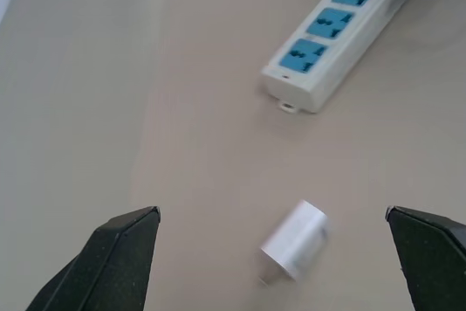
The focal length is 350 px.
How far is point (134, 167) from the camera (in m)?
0.364
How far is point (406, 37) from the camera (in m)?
0.305
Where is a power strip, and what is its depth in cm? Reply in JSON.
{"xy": [314, 60], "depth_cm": 29.1}
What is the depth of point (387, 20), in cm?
31.6
